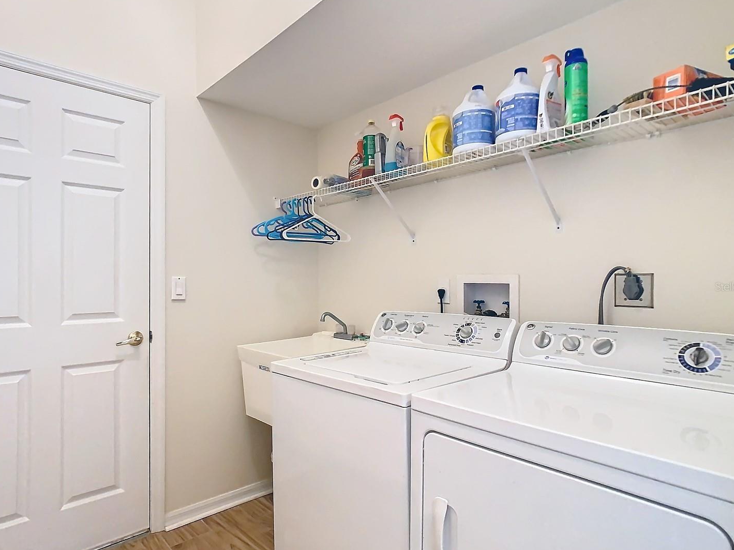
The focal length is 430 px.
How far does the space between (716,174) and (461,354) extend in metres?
0.91

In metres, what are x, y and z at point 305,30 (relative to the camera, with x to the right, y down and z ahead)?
(-0.22, -0.88, 1.58)

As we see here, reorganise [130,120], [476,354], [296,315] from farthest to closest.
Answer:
[296,315] → [130,120] → [476,354]

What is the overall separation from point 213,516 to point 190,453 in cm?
36

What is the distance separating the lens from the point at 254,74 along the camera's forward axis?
189 centimetres

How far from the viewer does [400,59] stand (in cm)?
182

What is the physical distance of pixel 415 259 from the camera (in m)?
2.05

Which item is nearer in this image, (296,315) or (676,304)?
(676,304)

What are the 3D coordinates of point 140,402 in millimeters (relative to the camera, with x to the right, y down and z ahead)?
(-1040, 585, 1925)

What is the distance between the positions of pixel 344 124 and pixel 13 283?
174 centimetres

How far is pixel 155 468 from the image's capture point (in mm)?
1948

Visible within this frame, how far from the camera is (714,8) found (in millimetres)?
1285

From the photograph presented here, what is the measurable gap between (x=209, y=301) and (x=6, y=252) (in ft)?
2.72

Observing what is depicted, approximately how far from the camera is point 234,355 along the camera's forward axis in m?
2.23

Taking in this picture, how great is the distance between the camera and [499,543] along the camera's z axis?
2.96 feet

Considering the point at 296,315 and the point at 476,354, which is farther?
the point at 296,315

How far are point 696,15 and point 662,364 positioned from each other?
1018 millimetres

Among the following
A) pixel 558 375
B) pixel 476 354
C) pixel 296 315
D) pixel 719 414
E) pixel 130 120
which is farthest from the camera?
pixel 296 315

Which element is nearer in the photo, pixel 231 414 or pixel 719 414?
pixel 719 414

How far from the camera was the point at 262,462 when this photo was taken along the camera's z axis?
92.2 inches

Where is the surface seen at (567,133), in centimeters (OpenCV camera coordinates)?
(59, -41, 130)

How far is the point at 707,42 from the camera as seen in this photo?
1.29 metres

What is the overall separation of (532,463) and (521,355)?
1.94ft
